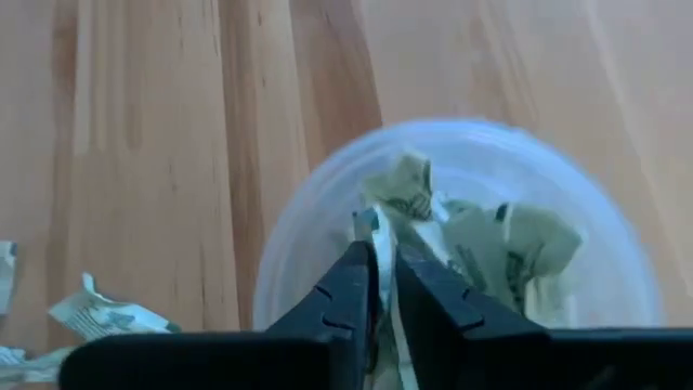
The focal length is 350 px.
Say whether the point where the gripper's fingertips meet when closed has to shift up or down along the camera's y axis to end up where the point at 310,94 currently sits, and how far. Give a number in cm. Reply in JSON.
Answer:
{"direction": "up", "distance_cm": 7.8}

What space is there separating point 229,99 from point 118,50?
80mm

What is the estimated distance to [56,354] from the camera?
16.8 cm

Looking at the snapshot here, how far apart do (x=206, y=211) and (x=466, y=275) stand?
14.1 centimetres

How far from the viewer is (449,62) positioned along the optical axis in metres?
0.207

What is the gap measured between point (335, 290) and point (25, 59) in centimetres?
26.4

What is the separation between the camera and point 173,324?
17.4 cm

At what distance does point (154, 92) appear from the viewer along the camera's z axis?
20.6cm

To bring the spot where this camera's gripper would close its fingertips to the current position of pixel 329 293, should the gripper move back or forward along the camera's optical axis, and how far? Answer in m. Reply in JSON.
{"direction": "back", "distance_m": 0.037}

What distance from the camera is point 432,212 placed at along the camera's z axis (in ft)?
0.356

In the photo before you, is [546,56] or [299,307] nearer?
[299,307]

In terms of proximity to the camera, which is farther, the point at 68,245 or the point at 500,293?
the point at 68,245

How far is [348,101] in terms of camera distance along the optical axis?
0.664 feet

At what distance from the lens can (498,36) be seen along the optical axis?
21.1cm

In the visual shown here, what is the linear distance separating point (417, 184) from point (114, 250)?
16.7cm

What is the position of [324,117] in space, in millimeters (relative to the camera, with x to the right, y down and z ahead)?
(-16, -45, 200)

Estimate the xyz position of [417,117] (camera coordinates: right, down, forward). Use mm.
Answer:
(37, -45, 199)

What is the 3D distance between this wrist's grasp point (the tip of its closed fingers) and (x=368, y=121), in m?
0.108

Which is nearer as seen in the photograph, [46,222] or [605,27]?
[46,222]

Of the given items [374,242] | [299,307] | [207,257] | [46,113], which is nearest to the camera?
[299,307]

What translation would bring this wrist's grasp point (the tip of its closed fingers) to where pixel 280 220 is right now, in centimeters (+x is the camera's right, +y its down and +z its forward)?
(-4.8, -0.6, 7.4)

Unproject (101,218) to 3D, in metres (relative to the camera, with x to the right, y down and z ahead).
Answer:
(-0.136, 0.012, 0.188)

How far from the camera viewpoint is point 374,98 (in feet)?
0.664

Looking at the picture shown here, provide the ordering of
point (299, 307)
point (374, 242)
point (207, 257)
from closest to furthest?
point (299, 307), point (374, 242), point (207, 257)

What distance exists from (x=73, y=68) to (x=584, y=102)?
30.4cm

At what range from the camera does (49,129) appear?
20.2cm
